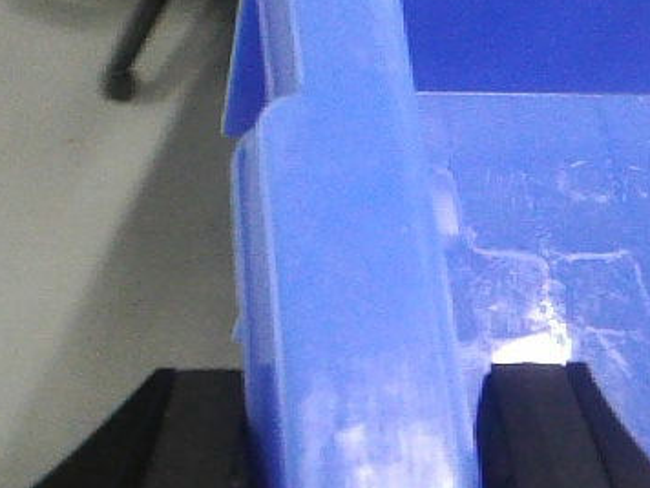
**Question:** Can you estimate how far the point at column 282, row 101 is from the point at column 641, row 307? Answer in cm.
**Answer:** 23.2 centimeters.

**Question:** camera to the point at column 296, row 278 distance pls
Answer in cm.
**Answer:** 10.6 centimeters.

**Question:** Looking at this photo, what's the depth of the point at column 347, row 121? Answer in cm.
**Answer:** 10.1 centimeters.

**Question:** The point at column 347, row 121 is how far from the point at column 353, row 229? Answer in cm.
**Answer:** 1.3 centimeters.

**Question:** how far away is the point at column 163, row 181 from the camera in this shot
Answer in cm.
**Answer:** 145.2 centimeters.

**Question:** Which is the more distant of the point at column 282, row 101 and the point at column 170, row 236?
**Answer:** The point at column 170, row 236.

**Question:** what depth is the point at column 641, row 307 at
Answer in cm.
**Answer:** 30.2 centimeters.

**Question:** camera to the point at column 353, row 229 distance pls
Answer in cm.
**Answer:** 10.7 centimeters.

